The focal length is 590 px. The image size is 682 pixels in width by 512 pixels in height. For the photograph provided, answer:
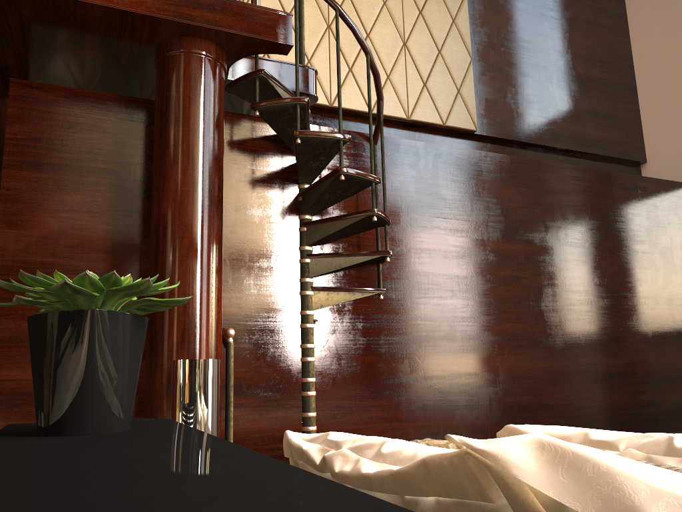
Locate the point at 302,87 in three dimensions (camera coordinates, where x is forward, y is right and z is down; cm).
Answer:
(318, -21, -90)

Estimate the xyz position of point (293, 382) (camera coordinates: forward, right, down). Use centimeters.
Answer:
(292, -24, 62)

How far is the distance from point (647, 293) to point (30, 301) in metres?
4.21

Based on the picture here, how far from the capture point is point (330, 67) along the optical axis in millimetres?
4029

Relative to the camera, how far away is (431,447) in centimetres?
60

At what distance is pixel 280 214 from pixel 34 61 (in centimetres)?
136

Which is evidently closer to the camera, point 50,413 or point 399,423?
point 50,413

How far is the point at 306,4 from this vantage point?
159 inches

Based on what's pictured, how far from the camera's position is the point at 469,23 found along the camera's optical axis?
15.3ft

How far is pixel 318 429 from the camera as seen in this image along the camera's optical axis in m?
2.92

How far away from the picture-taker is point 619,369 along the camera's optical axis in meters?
3.83

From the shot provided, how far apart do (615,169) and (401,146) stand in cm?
265

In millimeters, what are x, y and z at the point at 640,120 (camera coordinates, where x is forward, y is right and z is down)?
(5308, 2690, -1218)

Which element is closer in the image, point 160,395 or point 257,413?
point 160,395

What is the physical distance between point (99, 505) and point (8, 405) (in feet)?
8.14

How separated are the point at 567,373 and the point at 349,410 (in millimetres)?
1497

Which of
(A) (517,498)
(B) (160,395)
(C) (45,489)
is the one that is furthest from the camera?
(B) (160,395)

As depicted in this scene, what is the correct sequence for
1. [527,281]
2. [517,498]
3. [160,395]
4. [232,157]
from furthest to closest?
[527,281] > [232,157] > [160,395] > [517,498]

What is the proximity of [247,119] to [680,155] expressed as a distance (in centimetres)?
382

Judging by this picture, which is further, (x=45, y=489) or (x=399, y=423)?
(x=399, y=423)

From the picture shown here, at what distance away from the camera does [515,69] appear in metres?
4.79

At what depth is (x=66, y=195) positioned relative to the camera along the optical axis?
2.65m

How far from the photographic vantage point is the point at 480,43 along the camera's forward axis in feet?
15.4
